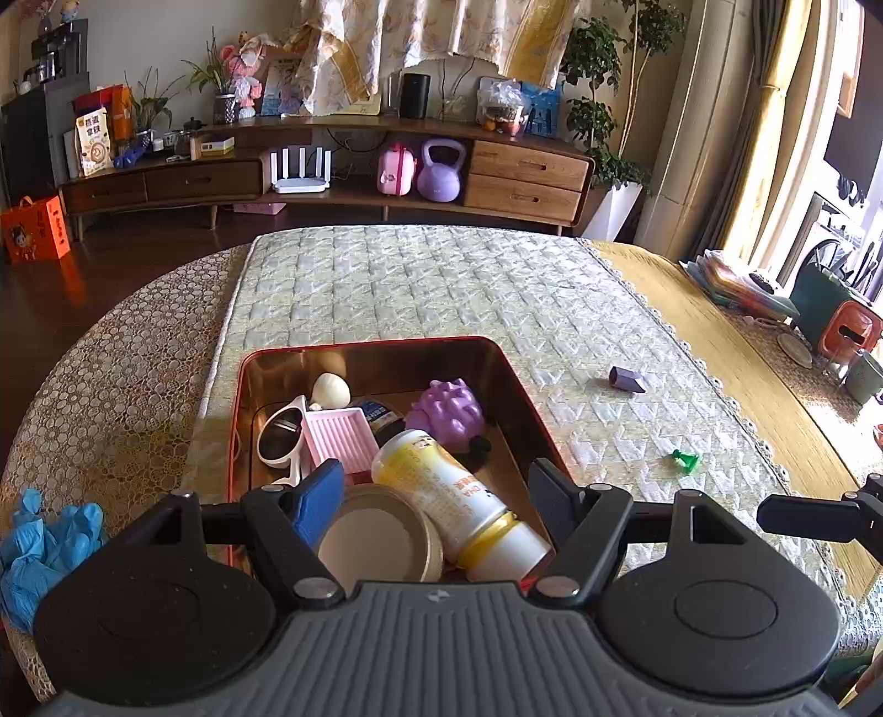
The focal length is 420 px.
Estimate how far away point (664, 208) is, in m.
1.622
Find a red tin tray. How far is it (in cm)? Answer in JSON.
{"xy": [519, 386], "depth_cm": 27.0}
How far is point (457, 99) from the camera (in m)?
1.602
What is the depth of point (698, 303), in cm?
56.7
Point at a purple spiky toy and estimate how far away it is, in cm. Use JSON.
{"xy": [450, 411], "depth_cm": 26.1}
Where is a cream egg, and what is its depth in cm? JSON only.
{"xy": [330, 389], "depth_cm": 28.0}
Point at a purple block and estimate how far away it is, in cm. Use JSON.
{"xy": [627, 380], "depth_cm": 36.9}
